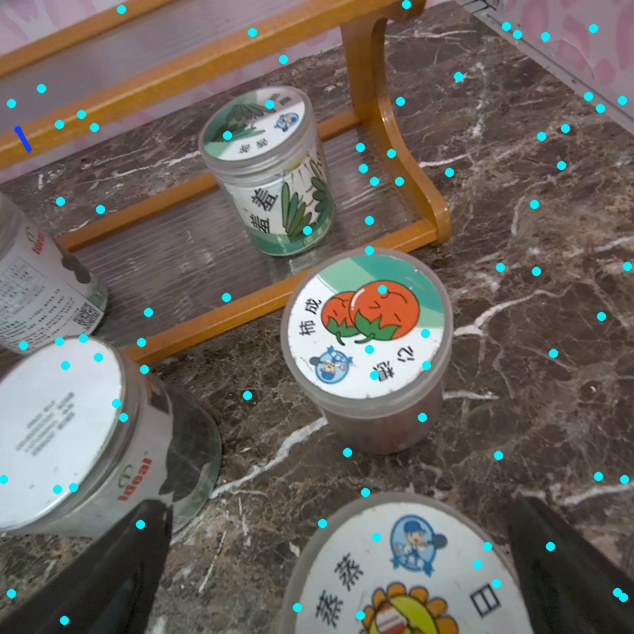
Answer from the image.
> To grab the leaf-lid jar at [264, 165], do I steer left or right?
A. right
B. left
B
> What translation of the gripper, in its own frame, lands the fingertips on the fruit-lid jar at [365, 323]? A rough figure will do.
Right: 14 mm, then up: 8 mm, then forward: 92 mm
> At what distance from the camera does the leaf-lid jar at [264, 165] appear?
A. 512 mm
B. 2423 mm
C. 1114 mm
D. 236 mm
D
